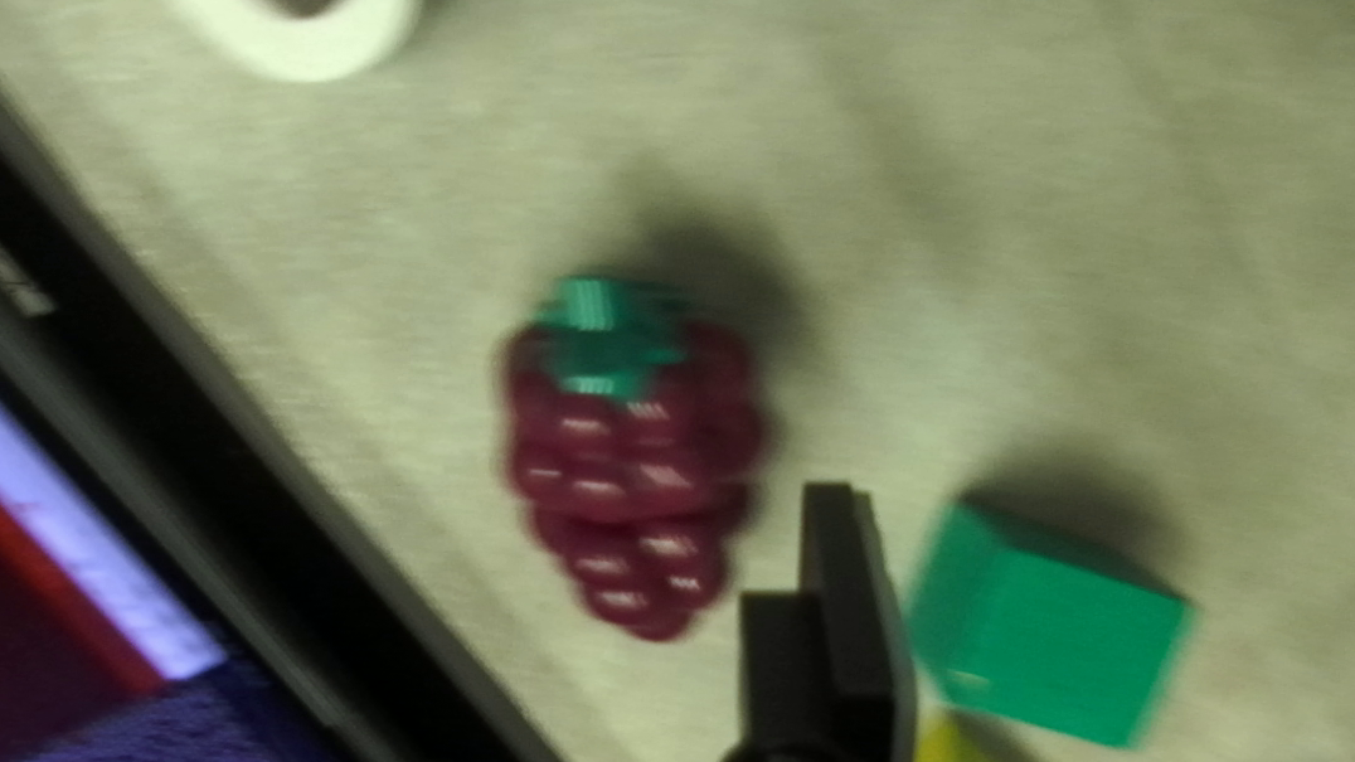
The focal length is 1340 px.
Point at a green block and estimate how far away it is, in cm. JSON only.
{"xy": [1043, 625], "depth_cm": 24.5}
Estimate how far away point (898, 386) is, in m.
0.262
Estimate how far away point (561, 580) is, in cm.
26.3
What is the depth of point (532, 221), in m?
0.243
